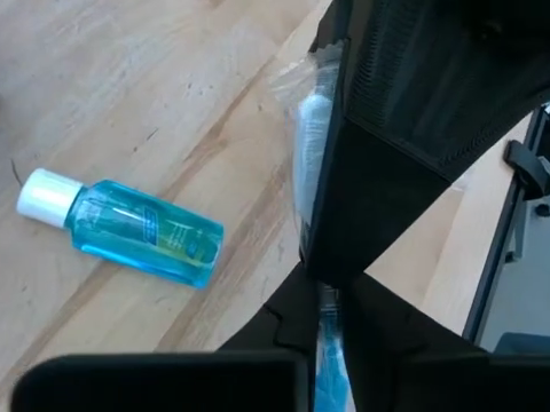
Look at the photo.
**Question:** Looking at this photo, what's the depth of the spot at (191,36)?
Options: 233 mm | 115 mm
**Answer:** 233 mm

**Question:** Looking at this photo, what's the depth of the spot at (86,288)?
Options: 319 mm | 179 mm | 567 mm
**Answer:** 179 mm

**Question:** Looking at this photo, what's the depth of the spot at (485,115)?
Options: 18 mm | 36 mm | 71 mm
**Answer:** 71 mm

**Question:** Looking at this photo, what's the depth of the spot at (54,206)?
Options: 91 mm | 293 mm | 51 mm | 164 mm
**Answer:** 164 mm

